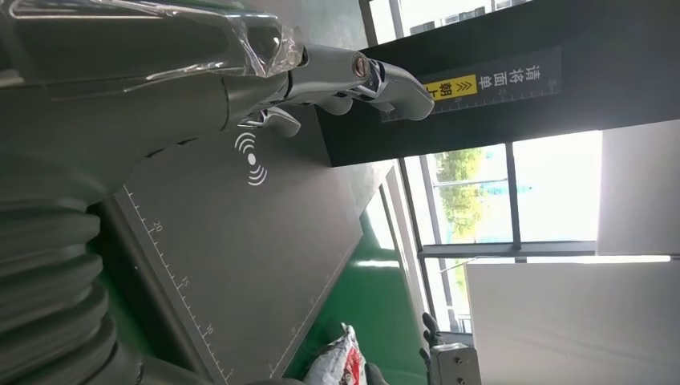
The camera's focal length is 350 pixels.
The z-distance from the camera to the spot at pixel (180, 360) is 251 mm.
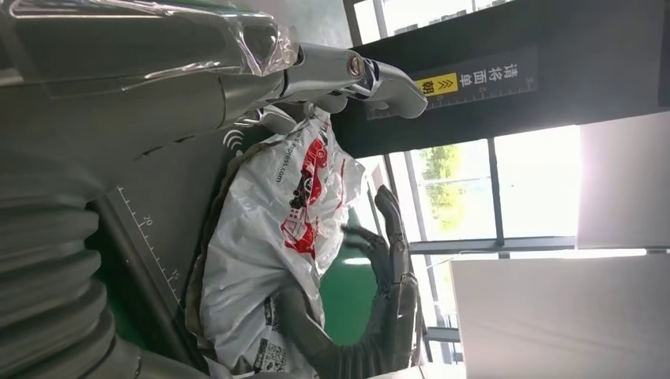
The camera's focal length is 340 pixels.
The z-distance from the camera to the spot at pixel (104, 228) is 219 mm.
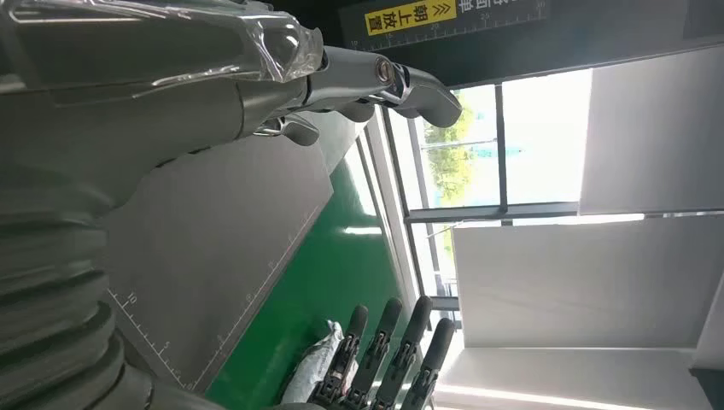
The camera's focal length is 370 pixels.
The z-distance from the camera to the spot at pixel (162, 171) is 272 mm.
